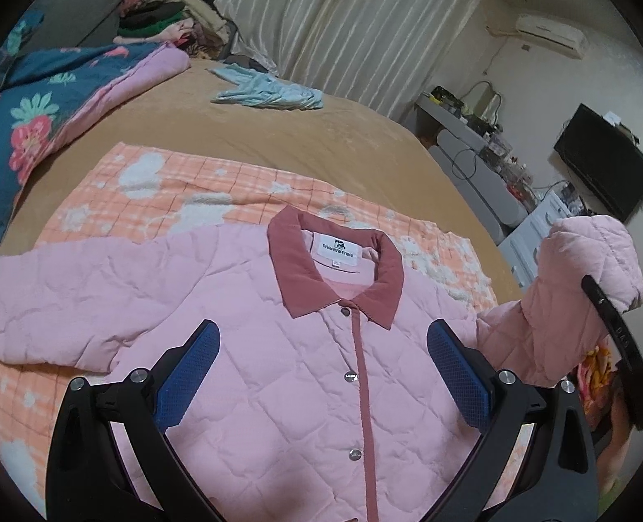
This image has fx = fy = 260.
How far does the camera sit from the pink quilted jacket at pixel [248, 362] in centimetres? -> 25.5
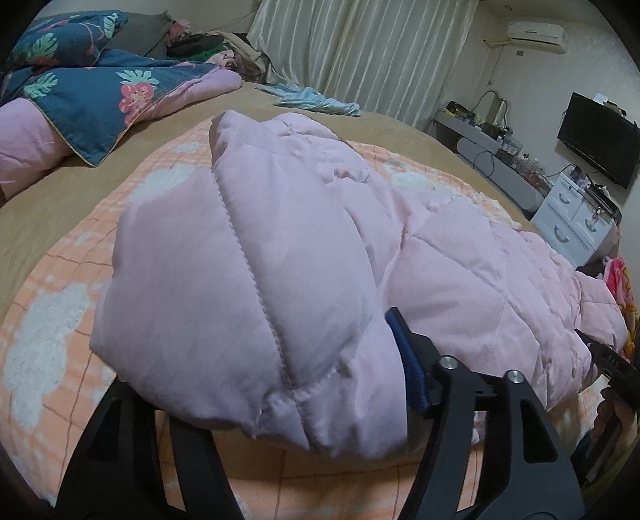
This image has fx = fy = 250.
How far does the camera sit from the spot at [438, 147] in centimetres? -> 119.9
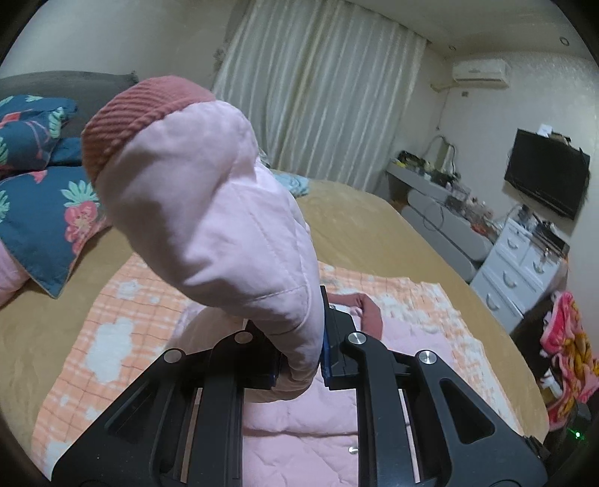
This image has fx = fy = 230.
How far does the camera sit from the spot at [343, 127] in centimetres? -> 241.8
